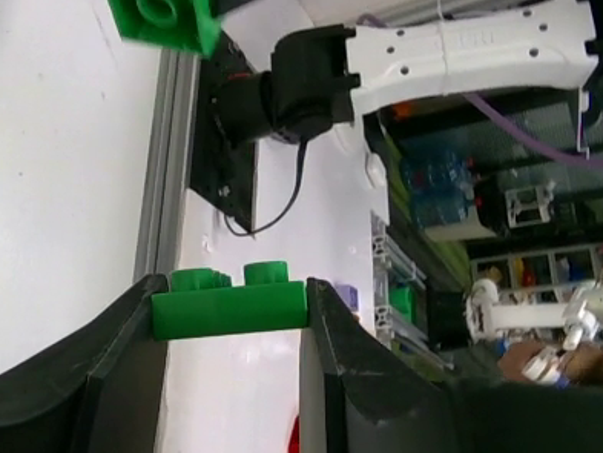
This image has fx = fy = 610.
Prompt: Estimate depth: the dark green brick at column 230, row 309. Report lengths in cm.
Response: about 12 cm

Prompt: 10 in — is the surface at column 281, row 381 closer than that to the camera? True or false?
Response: false

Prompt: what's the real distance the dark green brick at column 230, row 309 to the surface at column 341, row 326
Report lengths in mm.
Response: about 25 mm

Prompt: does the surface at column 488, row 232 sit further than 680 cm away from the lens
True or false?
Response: false

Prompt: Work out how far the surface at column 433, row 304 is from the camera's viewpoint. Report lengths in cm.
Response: about 116 cm

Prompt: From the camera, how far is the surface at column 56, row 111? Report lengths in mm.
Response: about 410 mm

